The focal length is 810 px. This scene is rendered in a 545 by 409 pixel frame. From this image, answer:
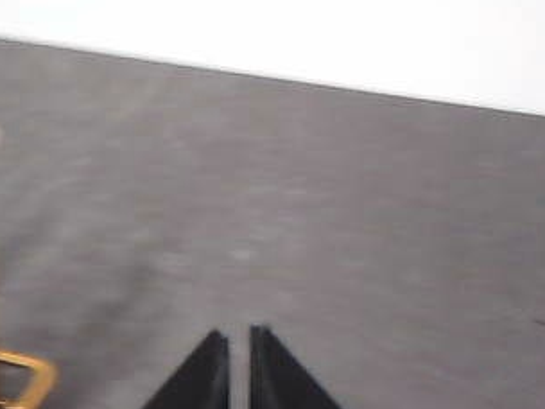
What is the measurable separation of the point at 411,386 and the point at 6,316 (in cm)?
22.9

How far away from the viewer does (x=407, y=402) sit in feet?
1.404

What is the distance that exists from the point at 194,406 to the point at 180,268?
41.4cm

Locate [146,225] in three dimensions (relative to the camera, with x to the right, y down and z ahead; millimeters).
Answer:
(-85, 14, 543)

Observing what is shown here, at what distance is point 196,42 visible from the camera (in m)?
0.752

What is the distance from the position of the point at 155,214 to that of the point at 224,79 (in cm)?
22.5

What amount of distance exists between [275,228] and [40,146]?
205 mm

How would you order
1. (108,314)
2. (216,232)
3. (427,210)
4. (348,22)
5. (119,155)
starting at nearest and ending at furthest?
1. (108,314)
2. (216,232)
3. (427,210)
4. (119,155)
5. (348,22)

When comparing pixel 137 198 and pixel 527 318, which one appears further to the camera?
pixel 137 198

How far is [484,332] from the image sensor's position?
0.476 metres

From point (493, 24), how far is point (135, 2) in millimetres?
323

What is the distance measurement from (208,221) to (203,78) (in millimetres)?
231

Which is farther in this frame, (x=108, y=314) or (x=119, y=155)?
(x=119, y=155)

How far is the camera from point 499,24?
2.250 feet

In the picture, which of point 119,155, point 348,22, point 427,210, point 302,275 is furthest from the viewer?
point 348,22

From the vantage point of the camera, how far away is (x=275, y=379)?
0.104 m

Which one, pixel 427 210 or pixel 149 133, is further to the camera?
pixel 149 133

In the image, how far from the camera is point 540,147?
66.6 centimetres

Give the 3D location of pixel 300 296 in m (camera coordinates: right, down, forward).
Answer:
(0.017, 0.056, 0.492)

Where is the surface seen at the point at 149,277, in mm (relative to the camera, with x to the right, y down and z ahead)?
(-76, 45, 499)

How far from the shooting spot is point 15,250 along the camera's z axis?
0.513m

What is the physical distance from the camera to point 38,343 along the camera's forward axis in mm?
444

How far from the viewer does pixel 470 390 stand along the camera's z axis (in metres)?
0.438
